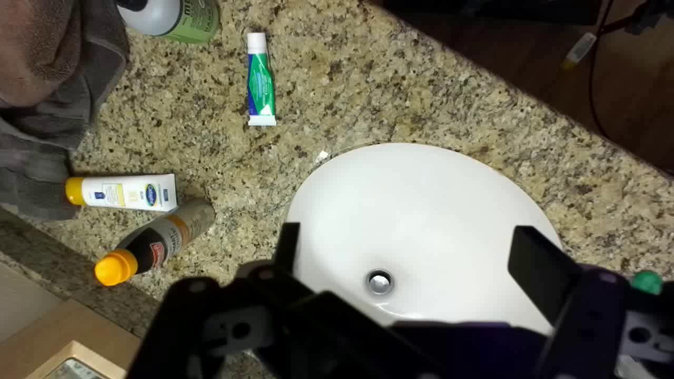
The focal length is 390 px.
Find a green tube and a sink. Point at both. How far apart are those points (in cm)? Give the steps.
Green tube: at (261, 87), depth: about 50.0 cm
Sink: at (421, 210), depth: about 53.5 cm
Offset across the image: about 26.8 cm
Depth offset = 53.5 - 50.0 = 3.5 cm
Total distance = sqrt(offset across the image^2 + depth offset^2) = sqrt(26.8^2 + 3.5^2) = 27.0 cm
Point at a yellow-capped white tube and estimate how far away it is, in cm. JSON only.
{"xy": [126, 192], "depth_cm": 56.0}
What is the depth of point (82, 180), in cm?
58.0
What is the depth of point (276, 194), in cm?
56.1
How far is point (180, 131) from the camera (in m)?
0.558
